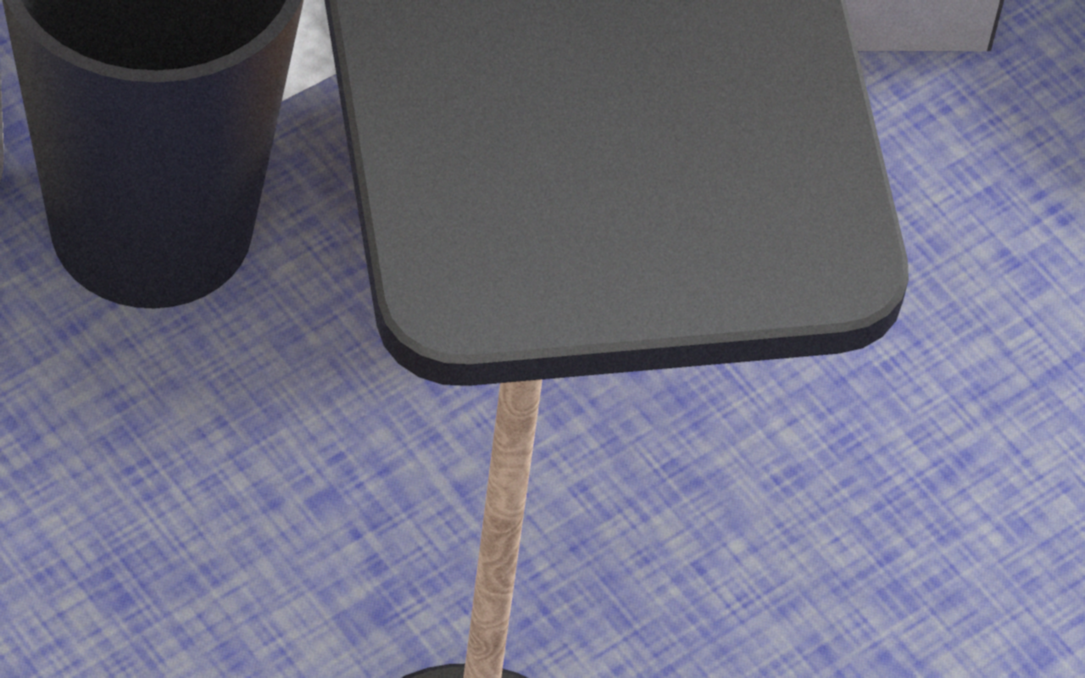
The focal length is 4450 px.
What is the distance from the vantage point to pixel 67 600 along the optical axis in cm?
96.2

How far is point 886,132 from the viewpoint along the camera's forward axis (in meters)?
1.051

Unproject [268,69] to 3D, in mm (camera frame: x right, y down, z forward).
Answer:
(-58, -57, 939)

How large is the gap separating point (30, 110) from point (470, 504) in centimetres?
13.0

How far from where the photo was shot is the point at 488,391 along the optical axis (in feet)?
3.284

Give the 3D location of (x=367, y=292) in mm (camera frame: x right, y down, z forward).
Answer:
(-40, -11, 1014)

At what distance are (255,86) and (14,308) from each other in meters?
0.098

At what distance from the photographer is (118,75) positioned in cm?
92.1

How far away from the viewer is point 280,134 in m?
1.037

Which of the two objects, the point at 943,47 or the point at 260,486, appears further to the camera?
the point at 943,47

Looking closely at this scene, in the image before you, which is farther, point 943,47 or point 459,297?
point 943,47

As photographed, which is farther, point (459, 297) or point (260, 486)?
point (260, 486)

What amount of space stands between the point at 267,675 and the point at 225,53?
5.61 inches

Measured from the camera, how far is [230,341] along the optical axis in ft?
3.292

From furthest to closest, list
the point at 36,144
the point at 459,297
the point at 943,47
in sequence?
1. the point at 943,47
2. the point at 36,144
3. the point at 459,297

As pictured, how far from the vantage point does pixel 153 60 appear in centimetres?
100.6

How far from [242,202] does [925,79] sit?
178 millimetres

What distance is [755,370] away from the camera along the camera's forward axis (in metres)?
1.010

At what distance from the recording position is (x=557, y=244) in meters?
0.675

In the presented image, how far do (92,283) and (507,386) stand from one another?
218mm

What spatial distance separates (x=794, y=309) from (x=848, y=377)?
34.1cm

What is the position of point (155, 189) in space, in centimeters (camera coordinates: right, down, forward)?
(-8.3, -3.2, 95.9)

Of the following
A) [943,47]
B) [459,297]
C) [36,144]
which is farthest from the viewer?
[943,47]
